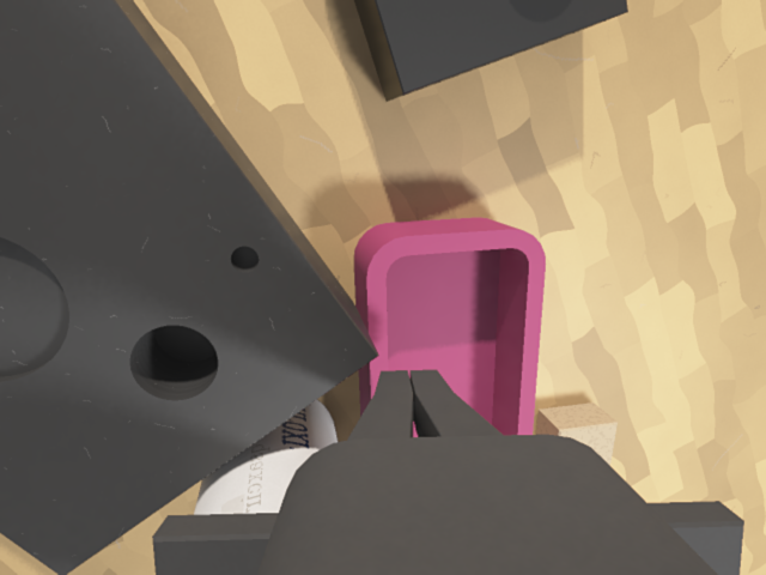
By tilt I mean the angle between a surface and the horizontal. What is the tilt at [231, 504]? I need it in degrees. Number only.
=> 90
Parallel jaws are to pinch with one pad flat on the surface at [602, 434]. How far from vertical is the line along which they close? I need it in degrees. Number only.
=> 0
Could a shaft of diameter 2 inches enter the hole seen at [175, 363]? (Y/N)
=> N
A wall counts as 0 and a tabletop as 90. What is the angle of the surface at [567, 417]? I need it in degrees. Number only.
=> 0
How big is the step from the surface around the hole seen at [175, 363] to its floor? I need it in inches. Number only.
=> 1
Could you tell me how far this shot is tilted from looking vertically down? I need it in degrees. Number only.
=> 20
